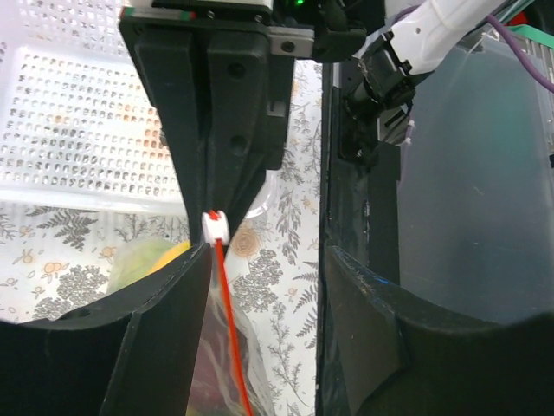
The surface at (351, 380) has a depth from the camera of 0.10 m.
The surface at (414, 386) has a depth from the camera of 0.06 m.
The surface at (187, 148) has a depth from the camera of 0.16 m.
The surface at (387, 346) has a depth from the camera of 0.07 m.
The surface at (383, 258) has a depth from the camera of 0.51 m.
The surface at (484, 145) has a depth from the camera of 0.64 m.
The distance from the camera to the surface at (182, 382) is 0.10 m.
